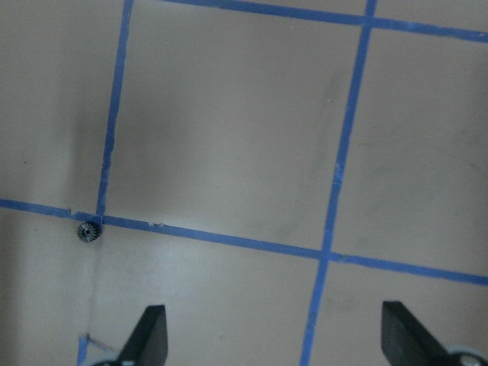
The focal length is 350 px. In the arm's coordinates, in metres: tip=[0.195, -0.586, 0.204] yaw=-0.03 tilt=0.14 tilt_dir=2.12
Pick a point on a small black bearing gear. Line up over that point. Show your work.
Small black bearing gear: at (88, 230)
Going straight down, the gripper lands at: (273, 237)
Offset right in the picture ≈ -0.198 m
Offset up in the picture ≈ 0.011 m
Picture right, in the arm's axes = (cos(yaw), sin(yaw)) = (cos(-0.03), sin(-0.03)) = (1.000, -0.030)
Picture up, in the arm's axes = (-sin(yaw), cos(yaw)) = (0.030, 1.000)
Move = offset right × picture right + offset up × picture up = -0.198 × (1.000, -0.030) + 0.011 × (0.030, 1.000) = (-0.198, 0.017) m
Goal = tip + move = (0.195, -0.586) + (-0.198, 0.017) = (-0.003, -0.569) m
Length of the move = √((-0.198)² + 0.017²) = 0.199 m
Already lined up (within 0.02 m)? 0.199 ≥ 0.02, so no
